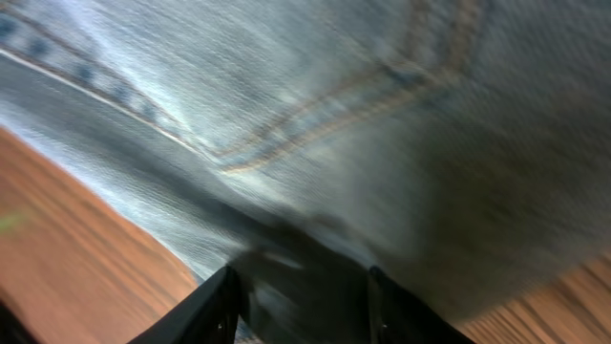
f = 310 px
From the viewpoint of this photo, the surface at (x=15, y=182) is 0.188 meters away.
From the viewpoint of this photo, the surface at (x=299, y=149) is 0.101 meters away.
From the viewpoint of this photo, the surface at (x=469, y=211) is 0.088 meters away.
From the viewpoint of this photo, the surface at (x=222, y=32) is 0.099 meters away.
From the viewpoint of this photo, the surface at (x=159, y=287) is 0.162 meters away.
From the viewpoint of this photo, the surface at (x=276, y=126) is 0.102 meters away.
